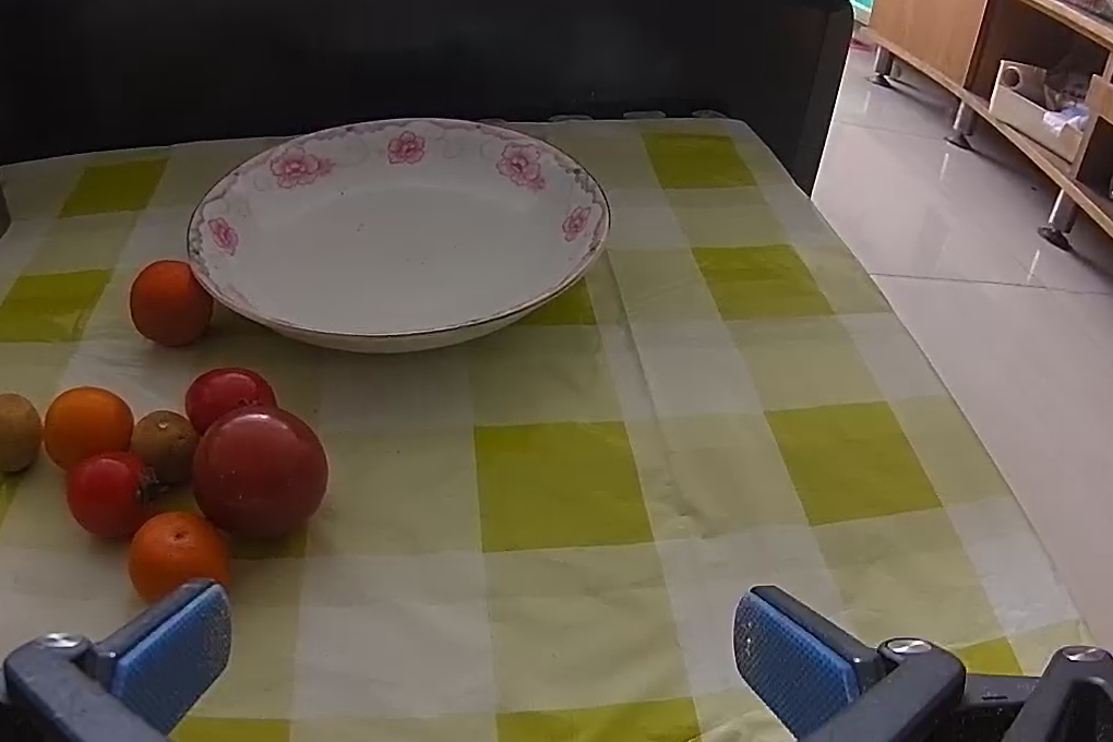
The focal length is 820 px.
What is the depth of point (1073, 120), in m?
1.08
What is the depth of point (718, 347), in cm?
32.8
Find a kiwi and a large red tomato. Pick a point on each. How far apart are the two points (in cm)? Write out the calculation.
Kiwi: at (10, 426), depth ≈ 26.1 cm
Large red tomato: at (258, 461), depth ≈ 23.9 cm
Offset across the image ≈ 10.4 cm
Depth offset = 26.1 − 23.9 = 2.2 cm
Total distance = √(offset across the image² + depth offset²) = √(10.4² + 2.2²) = 10.6 cm
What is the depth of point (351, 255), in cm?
36.6
